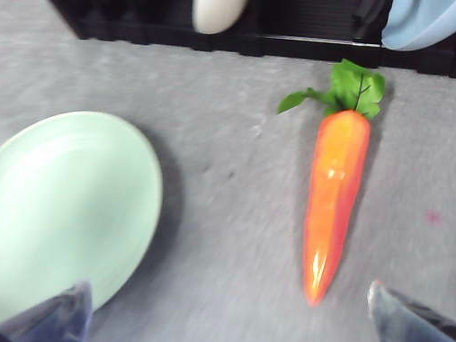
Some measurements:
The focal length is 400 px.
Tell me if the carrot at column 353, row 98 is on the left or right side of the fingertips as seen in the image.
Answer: Right
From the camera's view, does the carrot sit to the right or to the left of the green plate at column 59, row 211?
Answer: Right
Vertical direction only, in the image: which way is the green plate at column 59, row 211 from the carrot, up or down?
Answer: Down
